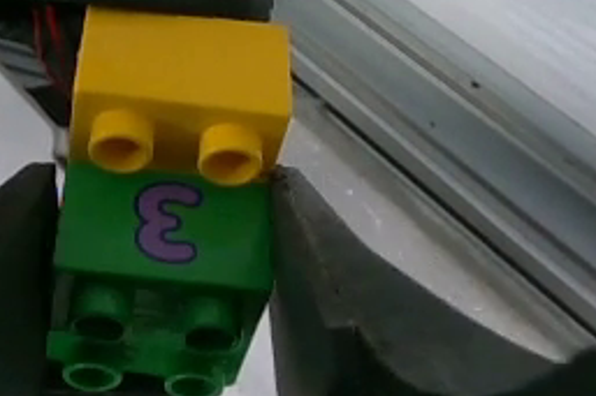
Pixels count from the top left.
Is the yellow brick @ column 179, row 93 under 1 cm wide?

no

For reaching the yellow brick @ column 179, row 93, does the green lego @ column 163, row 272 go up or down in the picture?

up

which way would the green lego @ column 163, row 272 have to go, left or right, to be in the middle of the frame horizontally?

right

